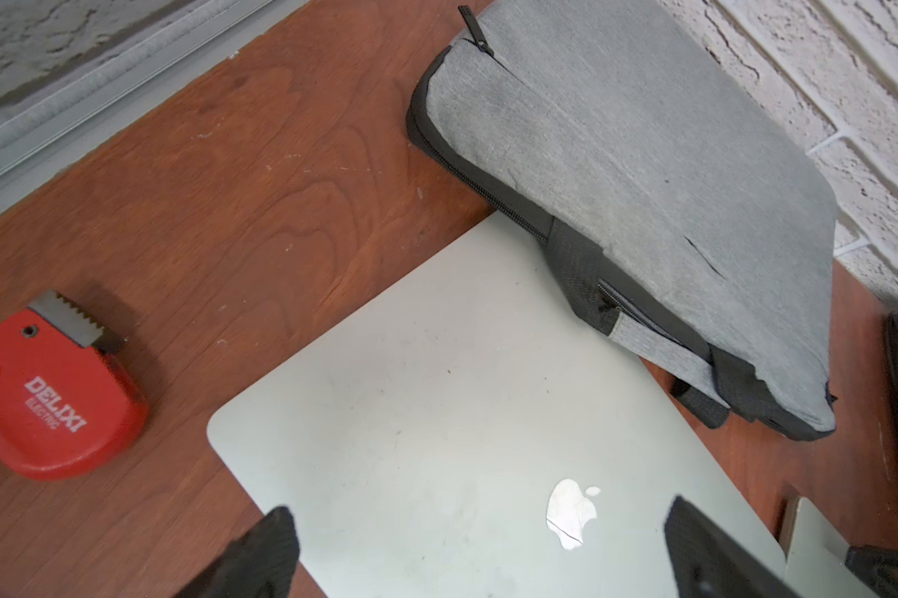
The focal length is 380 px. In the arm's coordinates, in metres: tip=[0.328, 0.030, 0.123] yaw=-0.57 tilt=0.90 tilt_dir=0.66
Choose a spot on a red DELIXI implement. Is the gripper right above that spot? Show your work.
Red DELIXI implement: pixel (42, 415)
Where the gripper would land: (404, 482)
Offset right in the image ≈ -0.136 m
Offset up in the image ≈ 0.025 m
Image right, in the arm's axes = (cos(yaw), sin(yaw)) = (cos(-0.57), sin(-0.57)) = (0.842, -0.540)
Image up, in the arm's axes = (-sin(yaw), cos(yaw)) = (0.540, 0.842)
Move = offset right × image right + offset up × image up = -0.136 × (0.842, -0.540) + 0.025 × (0.540, 0.842) = (-0.101, 0.094) m
Goal = tip + move = (0.328, 0.030) + (-0.101, 0.094) = (0.227, 0.124) m
Length of the move = √((-0.101)² + 0.094²) = 0.138 m
Lined up (within 0.02 m)? 0.138 ≥ 0.02, so no
